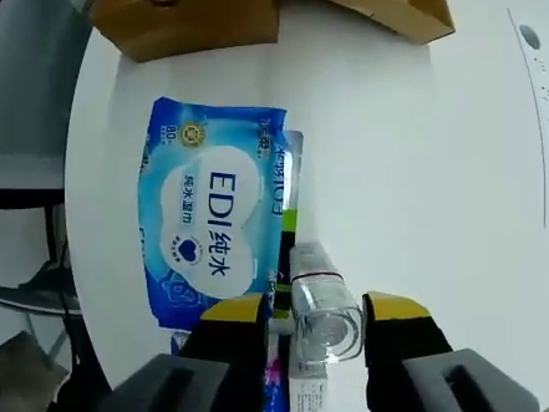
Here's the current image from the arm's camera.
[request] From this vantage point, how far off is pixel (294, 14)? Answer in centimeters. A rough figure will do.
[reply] 20 cm
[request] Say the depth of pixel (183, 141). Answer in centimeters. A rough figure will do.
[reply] 17 cm
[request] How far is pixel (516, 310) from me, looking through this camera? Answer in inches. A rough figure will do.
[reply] 7 in
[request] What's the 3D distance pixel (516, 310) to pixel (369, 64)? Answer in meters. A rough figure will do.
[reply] 0.32 m
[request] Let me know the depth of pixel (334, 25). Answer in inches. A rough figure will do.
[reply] 8 in
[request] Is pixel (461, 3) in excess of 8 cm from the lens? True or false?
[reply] True
